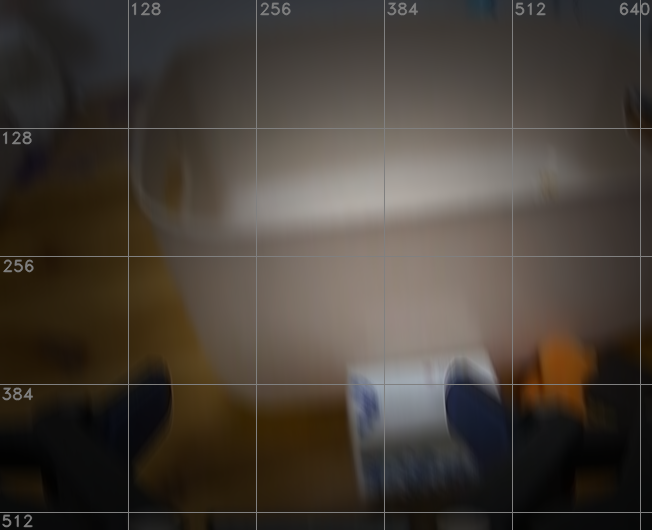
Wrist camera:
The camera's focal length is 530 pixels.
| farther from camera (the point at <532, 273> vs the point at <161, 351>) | point at <161, 351> |
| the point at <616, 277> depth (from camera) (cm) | 20 |
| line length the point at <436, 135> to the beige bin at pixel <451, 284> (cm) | 22 |
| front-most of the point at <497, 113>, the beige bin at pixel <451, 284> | beige bin at pixel <451, 284> |
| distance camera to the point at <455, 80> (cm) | 35 |
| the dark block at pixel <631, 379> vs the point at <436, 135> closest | dark block at pixel <631, 379> |
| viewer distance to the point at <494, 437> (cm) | 11 |
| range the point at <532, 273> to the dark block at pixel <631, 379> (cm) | 8 |
